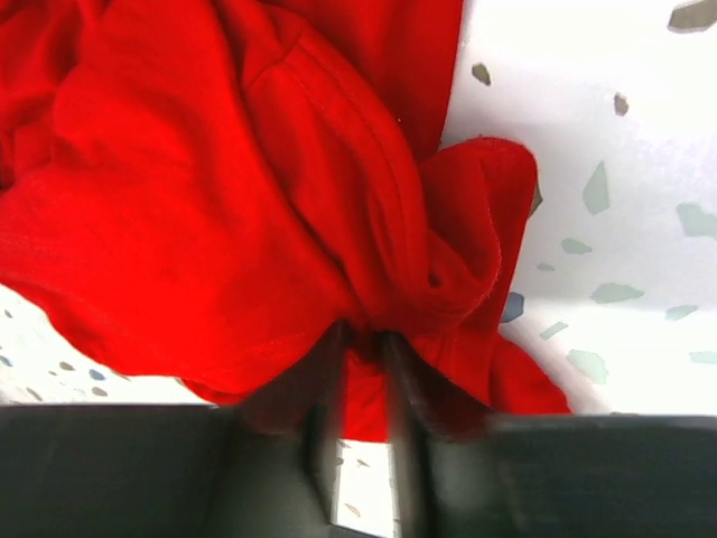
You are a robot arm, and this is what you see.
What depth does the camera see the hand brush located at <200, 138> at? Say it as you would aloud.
hand brush not found
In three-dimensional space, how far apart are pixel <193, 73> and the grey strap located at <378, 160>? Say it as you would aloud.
can't see any grey strap
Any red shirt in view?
yes
